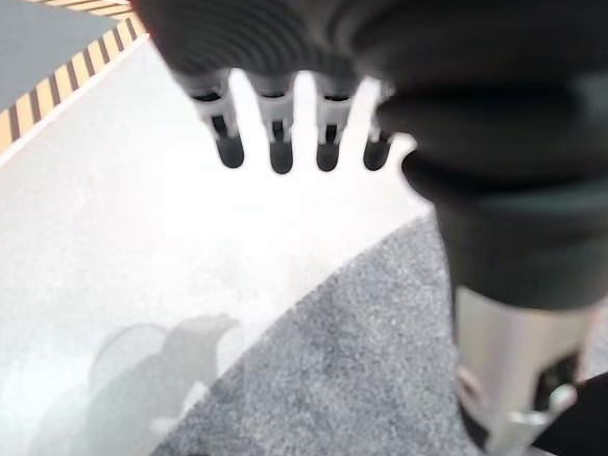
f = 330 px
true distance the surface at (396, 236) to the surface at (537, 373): 60.0 cm
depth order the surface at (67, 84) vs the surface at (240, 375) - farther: The surface at (67, 84)
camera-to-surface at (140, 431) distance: 47.1 cm
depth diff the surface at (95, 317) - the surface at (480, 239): 47.9 cm
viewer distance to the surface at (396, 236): 71.9 cm
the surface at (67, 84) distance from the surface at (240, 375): 78.0 cm
